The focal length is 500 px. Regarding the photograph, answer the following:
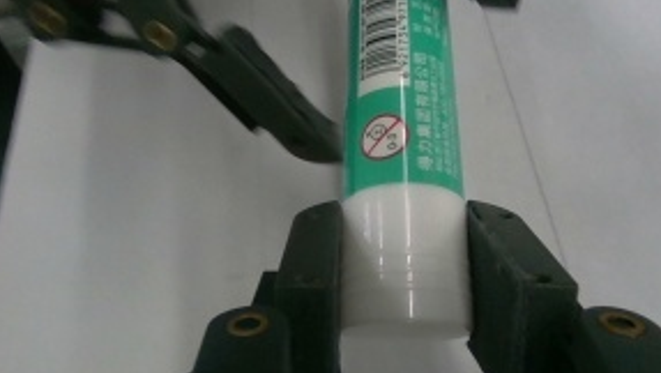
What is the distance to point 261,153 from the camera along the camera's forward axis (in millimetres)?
187

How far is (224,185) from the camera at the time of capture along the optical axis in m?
0.185

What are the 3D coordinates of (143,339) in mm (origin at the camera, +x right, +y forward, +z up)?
(-60, 163, -50)

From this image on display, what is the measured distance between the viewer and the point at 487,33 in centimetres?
18.9

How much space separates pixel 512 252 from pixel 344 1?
0.165 meters

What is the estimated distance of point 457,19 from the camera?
0.195m

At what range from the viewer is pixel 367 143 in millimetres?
87

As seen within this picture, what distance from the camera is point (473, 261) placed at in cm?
8.1

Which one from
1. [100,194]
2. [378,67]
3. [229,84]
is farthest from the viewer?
[100,194]

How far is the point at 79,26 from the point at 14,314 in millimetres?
118

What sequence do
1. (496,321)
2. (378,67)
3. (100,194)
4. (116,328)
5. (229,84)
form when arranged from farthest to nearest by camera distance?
(100,194) → (116,328) → (229,84) → (378,67) → (496,321)

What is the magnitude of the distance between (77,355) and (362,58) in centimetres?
13.9

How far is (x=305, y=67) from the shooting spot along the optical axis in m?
0.201

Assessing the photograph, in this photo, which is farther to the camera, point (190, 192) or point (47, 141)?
point (47, 141)

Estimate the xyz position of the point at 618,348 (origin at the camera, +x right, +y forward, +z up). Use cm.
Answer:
(3.6, 5.9, -2.0)

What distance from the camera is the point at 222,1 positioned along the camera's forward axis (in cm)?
22.9

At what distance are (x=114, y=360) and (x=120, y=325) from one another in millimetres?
11

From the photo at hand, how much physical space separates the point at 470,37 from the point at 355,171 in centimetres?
12.6

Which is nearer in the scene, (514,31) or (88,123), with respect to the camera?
(514,31)

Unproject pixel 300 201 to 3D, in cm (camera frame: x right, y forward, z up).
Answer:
(-1.0, 17.4, -0.5)

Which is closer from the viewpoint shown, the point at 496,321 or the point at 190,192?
the point at 496,321

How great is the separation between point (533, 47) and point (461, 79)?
0.094 ft

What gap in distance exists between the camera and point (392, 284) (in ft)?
0.248
